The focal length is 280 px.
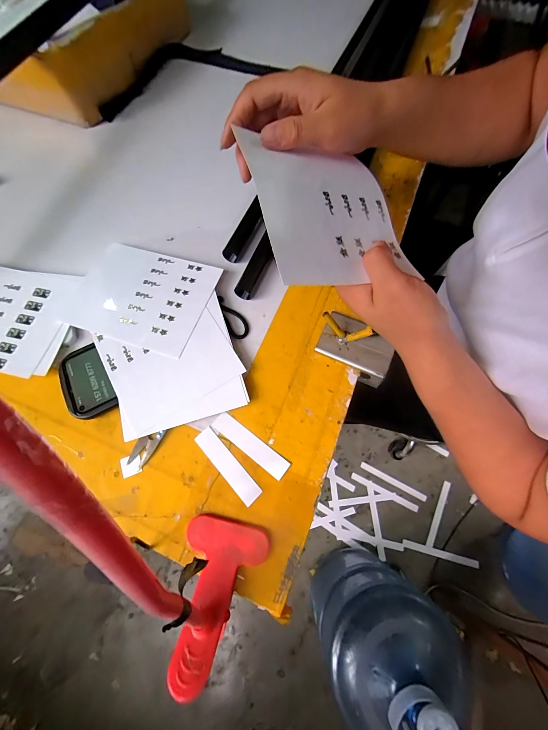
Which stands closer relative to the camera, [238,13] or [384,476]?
[238,13]

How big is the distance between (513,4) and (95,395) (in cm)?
151.0

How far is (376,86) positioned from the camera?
0.230 m

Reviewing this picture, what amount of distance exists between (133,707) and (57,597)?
0.349m

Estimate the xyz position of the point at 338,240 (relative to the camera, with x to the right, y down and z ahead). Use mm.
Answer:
(51, -98, 222)

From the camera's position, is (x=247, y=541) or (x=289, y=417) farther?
(x=289, y=417)

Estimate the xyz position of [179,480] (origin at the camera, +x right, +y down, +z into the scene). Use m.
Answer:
(-0.093, 0.114, 0.276)

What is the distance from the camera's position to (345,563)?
825mm

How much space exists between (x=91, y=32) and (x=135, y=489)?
629mm

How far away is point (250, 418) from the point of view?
11.69 inches

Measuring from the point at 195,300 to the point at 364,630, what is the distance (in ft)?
2.145

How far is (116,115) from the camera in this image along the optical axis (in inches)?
18.61

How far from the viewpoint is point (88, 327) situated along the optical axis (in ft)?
1.062

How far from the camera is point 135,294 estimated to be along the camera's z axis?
0.337m

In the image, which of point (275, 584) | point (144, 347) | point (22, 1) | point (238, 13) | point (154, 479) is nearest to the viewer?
point (275, 584)

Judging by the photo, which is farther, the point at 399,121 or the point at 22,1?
the point at 22,1

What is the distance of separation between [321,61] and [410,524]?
1392 millimetres

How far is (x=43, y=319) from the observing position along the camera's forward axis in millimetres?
331

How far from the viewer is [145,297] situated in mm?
336

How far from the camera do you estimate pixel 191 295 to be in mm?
338

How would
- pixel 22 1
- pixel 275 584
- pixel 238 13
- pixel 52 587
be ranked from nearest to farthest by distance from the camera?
1. pixel 275 584
2. pixel 22 1
3. pixel 238 13
4. pixel 52 587

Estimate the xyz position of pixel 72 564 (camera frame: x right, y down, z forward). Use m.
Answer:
(-0.602, 0.595, 0.840)

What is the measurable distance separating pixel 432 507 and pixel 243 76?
1201mm
